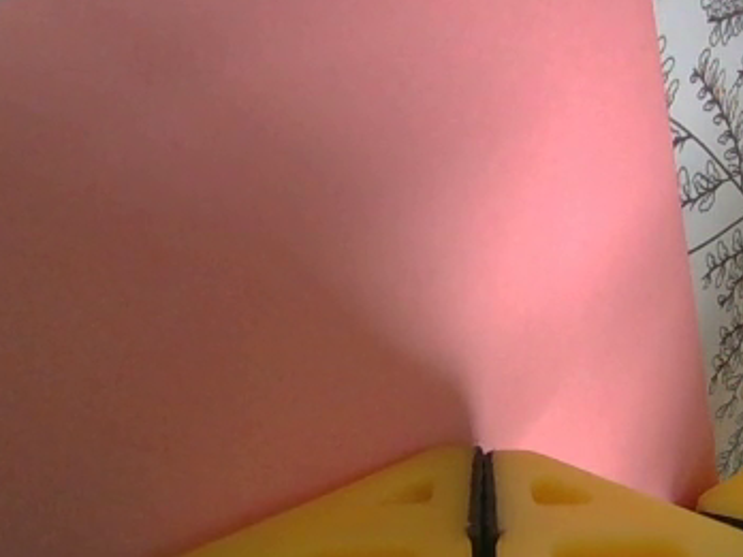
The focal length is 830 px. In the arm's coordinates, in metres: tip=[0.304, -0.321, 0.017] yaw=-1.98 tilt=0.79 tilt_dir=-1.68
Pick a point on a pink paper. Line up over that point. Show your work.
Pink paper: pixel (285, 201)
Where the gripper would land: (469, 479)
Offset right in the image ≈ -0.022 m
Offset up in the image ≈ 0.037 m
Image right, in the arm's axes = (cos(yaw), sin(yaw)) = (cos(-1.98), sin(-1.98)) = (-0.398, -0.917)
Image up, in the arm's axes = (-sin(yaw), cos(yaw)) = (0.917, -0.398)
Move = offset right × image right + offset up × image up = -0.022 × (-0.398, -0.917) + 0.037 × (0.917, -0.398) = (0.043, 0.005) m
Goal = tip + move = (0.304, -0.321) + (0.043, 0.005) = (0.347, -0.316) m
Length of the move = √(0.043² + 0.005²) = 0.043 m
Lined up already (within 0.02 m)? 0.043 ≥ 0.02, so no
